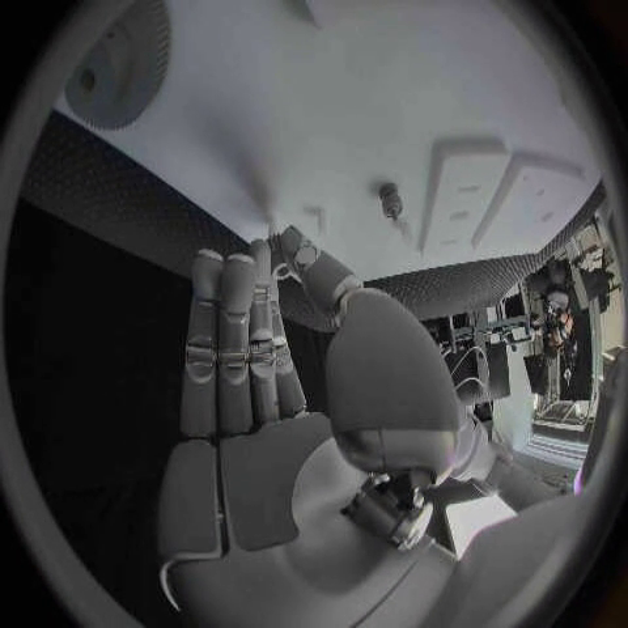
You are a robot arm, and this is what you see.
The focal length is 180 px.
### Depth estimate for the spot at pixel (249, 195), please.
110 mm

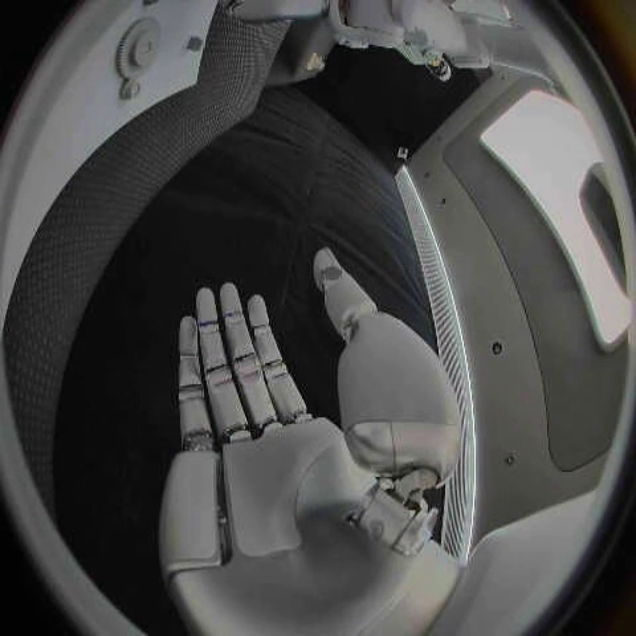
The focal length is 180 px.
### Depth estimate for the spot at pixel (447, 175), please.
1625 mm

